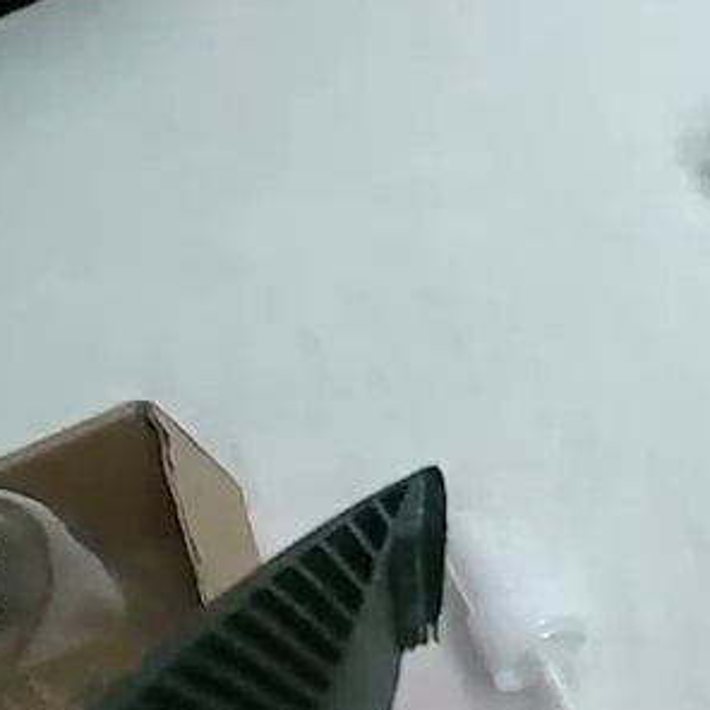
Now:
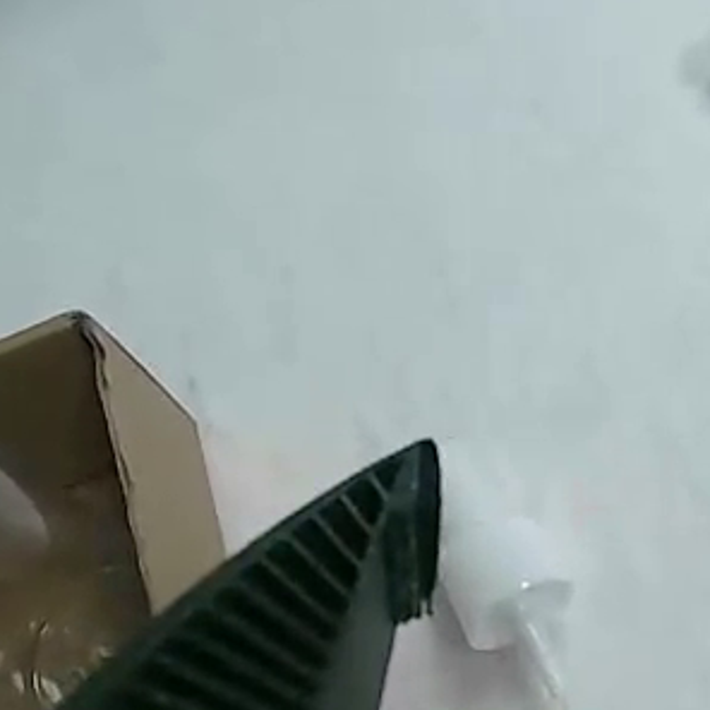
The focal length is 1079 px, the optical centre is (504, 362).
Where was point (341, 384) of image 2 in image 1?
[368, 449]
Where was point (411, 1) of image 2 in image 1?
[420, 87]
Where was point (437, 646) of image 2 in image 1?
[465, 691]
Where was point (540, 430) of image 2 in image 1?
[553, 490]
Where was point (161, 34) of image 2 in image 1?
[187, 119]
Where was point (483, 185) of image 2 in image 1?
[493, 262]
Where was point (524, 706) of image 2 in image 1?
out of view
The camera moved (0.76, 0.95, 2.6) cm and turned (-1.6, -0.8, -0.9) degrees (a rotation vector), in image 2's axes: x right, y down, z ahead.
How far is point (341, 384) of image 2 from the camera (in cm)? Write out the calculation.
Match in image 1: (368, 449)
Lens distortion: small
Corrected for the turn = (368, 449) rotated by (1.6, 0.8, 0.9) degrees = (382, 417)
Disparity in x = 382 - 341 = 41 px
Pixels from centre = 382 - 504 = -122 px
Depth = (focal length * move right - pixels from centre * move ahead) / disparity = (1079 * 0.76 - (-122) * 2.6) / 41 = (820.04 - (-317.2)) / 41 = 1137.24 / 41 = 27.7 cm
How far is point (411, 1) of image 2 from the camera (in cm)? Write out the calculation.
Match in image 1: (420, 87)
Lens distortion: small
Corrected for the turn = (420, 87) rotated by (1.6, 0.8, 0.9) degrees = (439, 54)
Disparity in y = 54 - 1 = 53 px
Pixels from centre = 54 - 362 = -308 px
Depth = (focal length * move down - pixels from centre * move ahead) / disparity = (1079 * 0.95 - (-308) * 2.6) / 53 = (1025.05 - (-800.8)) / 53 = 1825.85 / 53 = 34.4 cm
